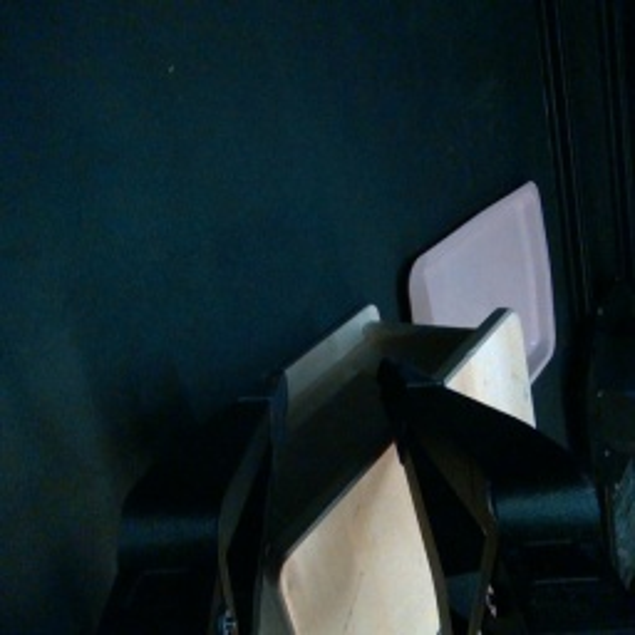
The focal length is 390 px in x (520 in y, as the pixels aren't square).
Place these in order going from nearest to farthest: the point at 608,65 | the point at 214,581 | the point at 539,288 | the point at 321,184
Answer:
the point at 214,581
the point at 321,184
the point at 539,288
the point at 608,65

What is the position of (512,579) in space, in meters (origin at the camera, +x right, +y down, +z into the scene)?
(0.034, 0.034, 0.068)

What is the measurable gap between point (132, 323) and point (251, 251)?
0.237ft

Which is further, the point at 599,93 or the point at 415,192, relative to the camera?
the point at 599,93

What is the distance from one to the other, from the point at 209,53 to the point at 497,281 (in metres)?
0.311

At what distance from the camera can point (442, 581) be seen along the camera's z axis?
0.100 m

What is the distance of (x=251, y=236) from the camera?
23.0 centimetres

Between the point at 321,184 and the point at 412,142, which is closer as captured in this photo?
the point at 321,184

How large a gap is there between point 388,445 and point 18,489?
0.513 feet

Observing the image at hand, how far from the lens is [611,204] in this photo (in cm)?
57.3

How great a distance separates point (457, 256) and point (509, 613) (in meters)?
0.303

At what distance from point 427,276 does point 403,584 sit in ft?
0.658

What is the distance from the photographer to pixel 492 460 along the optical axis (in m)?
0.078

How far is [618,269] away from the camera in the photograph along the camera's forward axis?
23.29 inches

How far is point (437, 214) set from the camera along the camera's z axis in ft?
1.097

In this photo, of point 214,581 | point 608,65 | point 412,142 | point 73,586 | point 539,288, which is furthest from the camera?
point 608,65

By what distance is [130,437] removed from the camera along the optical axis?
190 millimetres

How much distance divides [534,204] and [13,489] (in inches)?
18.67

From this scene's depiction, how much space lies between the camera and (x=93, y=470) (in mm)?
180

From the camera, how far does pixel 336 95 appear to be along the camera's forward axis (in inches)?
10.49

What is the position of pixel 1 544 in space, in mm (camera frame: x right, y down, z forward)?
(-133, 69, 160)

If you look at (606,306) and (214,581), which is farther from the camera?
(606,306)

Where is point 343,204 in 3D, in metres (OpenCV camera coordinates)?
(0.016, -0.063, 0.272)
